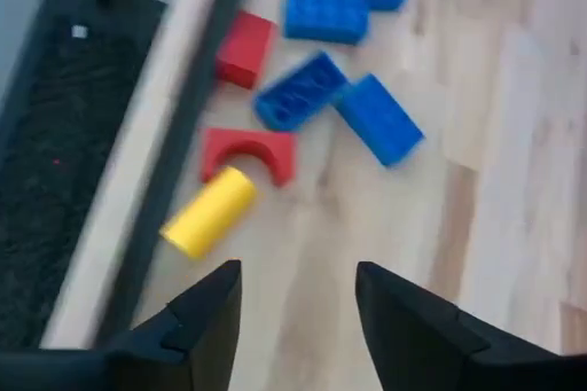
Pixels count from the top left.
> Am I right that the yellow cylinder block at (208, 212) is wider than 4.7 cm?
nope
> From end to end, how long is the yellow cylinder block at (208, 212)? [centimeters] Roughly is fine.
6 cm
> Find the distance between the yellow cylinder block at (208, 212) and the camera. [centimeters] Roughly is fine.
23 cm
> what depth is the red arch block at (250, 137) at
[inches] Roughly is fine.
9 in
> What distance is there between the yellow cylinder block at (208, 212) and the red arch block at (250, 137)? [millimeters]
56 mm
